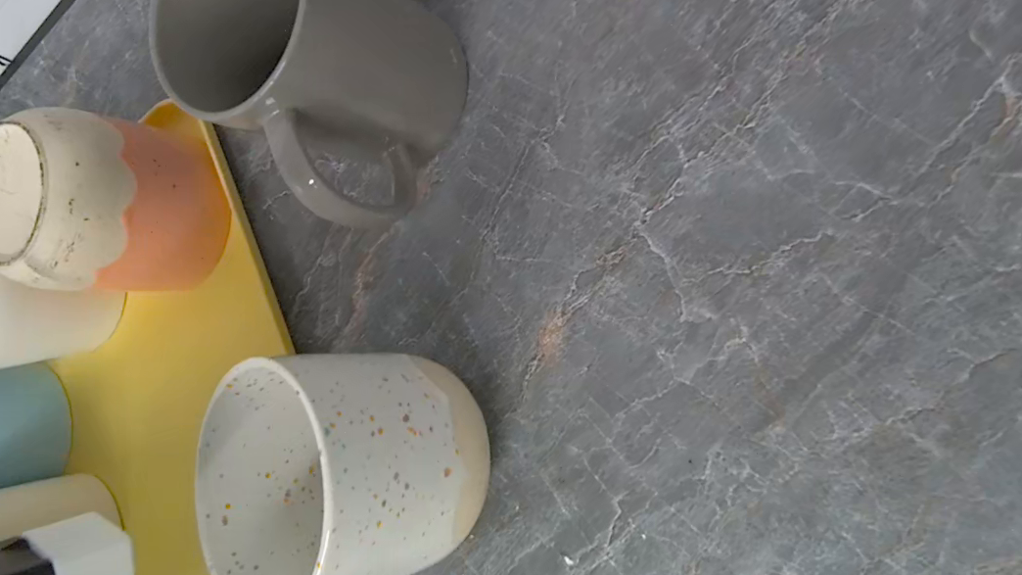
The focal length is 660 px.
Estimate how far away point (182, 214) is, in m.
0.357
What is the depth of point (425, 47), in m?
0.290
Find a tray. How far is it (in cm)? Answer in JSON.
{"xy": [155, 406], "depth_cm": 40.6}
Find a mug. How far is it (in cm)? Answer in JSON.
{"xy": [343, 477], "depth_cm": 23.2}
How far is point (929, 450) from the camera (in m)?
0.238
